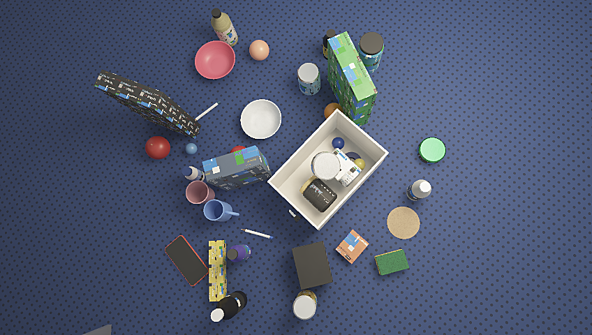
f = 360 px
Out of pixel (x=346, y=40) and the bottle located at (x=193, y=174), closest to the camera is pixel (x=346, y=40).
Relative to the camera, the can located at (x=431, y=150) sits at a depth of 116.3 cm.
Pixel (x=209, y=211) appears at a camera distance of 116.8 cm.
Seen from the camera, the cup located at (x=199, y=192) lies at a depth of 122.6 cm.
Looking through the camera, pixel (x=293, y=174) is about 122.1 cm away.
The camera is separated from pixel (x=278, y=176) by 109.3 cm.
